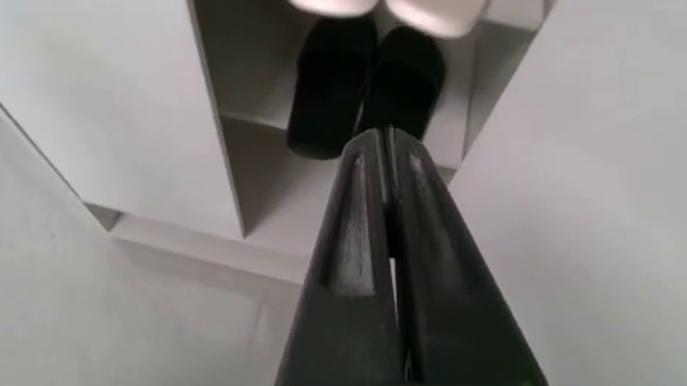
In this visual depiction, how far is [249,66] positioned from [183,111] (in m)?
0.158

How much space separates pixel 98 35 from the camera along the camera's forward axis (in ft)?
1.441

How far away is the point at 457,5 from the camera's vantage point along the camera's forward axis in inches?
15.36

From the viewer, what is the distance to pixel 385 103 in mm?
622

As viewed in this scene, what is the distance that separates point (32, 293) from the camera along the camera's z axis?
88.4cm

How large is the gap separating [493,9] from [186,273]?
28.64 inches

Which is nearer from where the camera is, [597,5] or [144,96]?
[597,5]

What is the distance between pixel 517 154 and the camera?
0.418m

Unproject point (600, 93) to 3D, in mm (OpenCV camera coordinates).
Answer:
(171, -66, 319)

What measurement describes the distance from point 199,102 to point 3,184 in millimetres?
704

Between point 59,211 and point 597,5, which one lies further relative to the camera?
point 59,211

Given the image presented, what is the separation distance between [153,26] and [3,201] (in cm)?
74.7

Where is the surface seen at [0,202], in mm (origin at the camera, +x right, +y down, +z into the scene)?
(-663, 18, 949)

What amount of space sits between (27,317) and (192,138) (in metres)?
0.566

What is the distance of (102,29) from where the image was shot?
1.417 ft

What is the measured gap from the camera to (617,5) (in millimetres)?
284

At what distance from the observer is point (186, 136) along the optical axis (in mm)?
564

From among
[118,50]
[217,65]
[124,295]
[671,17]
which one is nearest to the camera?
[671,17]

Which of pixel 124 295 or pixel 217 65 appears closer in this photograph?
pixel 217 65

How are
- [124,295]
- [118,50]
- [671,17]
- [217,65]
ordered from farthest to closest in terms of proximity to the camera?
[124,295] > [217,65] > [118,50] > [671,17]

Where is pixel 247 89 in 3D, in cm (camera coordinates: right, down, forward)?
(-12.4, -13.6, 63.2)

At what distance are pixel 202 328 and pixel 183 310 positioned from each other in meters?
0.049

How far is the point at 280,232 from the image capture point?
0.807 meters
